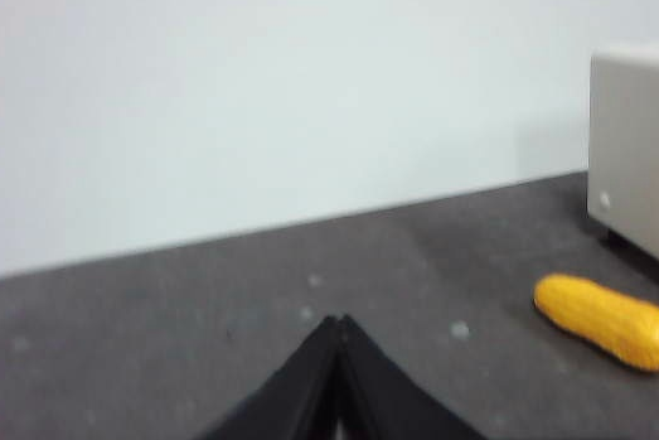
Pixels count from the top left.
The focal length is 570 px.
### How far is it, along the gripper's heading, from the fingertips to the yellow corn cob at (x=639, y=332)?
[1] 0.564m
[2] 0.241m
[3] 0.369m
2

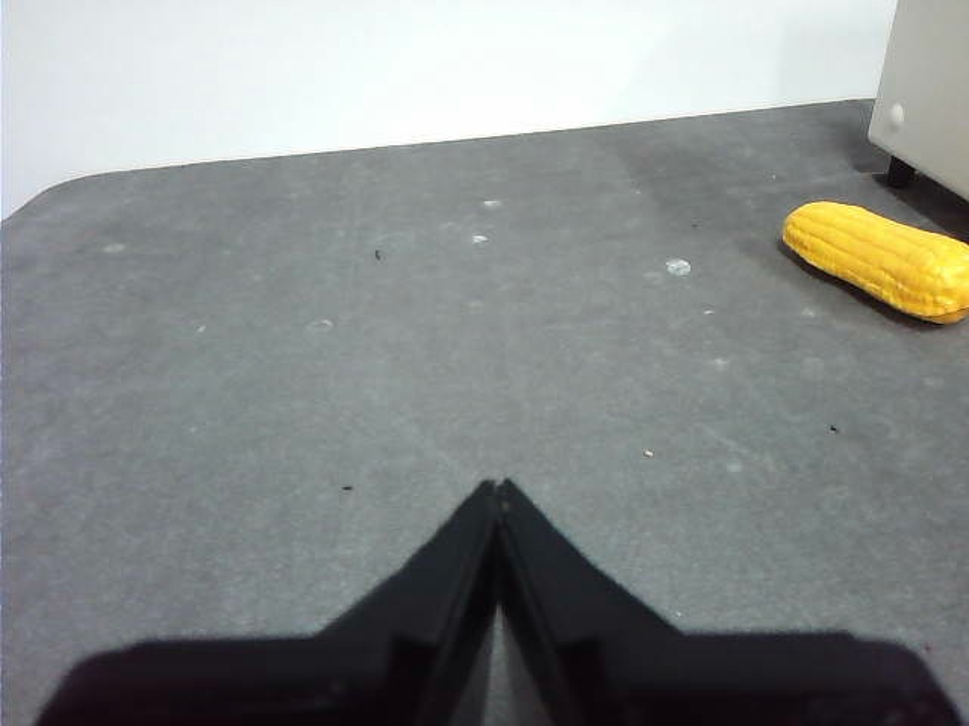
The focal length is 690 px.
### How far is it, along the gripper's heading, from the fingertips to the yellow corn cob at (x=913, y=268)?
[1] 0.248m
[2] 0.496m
1

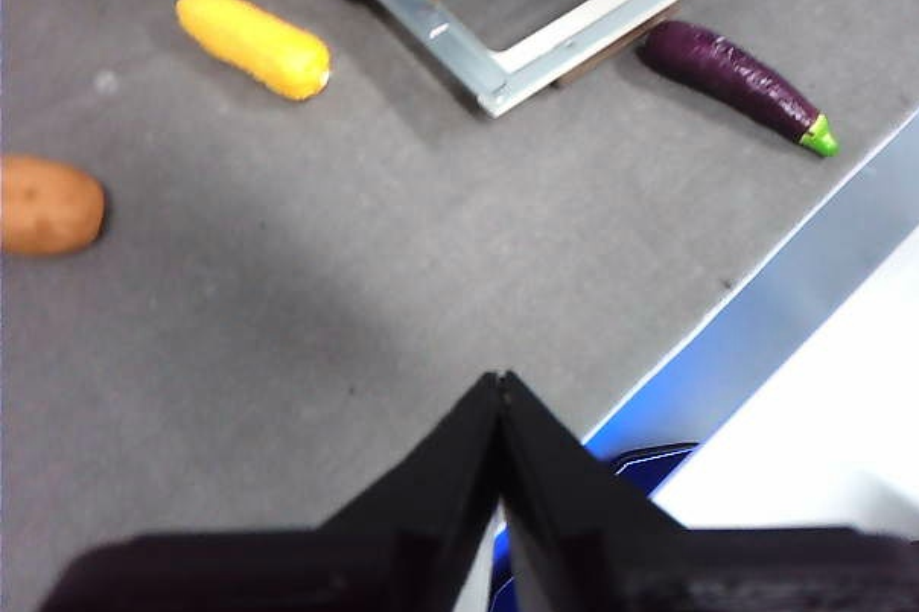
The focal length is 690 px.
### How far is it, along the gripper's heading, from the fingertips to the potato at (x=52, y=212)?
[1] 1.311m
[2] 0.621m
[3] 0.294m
3

